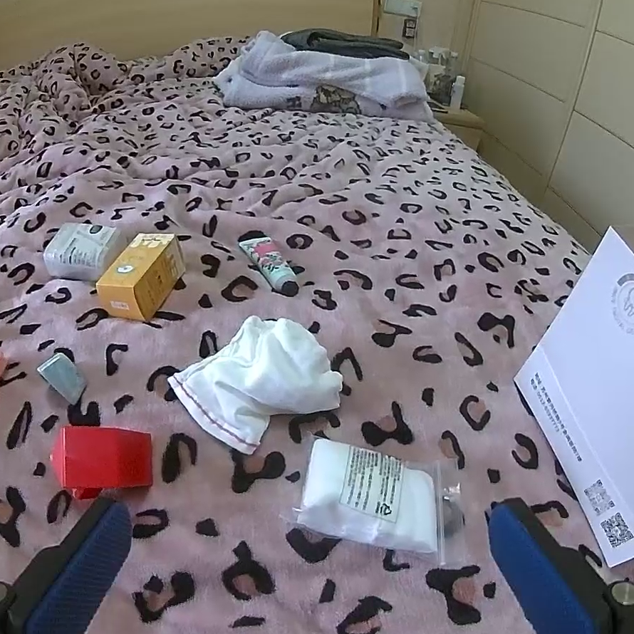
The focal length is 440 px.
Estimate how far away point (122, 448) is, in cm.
25.5
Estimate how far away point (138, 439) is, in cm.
27.6
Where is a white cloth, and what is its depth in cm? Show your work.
Position in the image: (274, 368)
Edge pixels: (204, 430), (318, 343)
Span in the image = √((318 − 204)² + (430 − 343)²) = 143 px
Real span ≈ 10.4 cm
Depth = focal length × real span / span in the image = 440 × 10.4 / 143 = 32.0 cm
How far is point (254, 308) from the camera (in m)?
0.395
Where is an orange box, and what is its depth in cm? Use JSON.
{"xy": [136, 285], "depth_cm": 35.4}
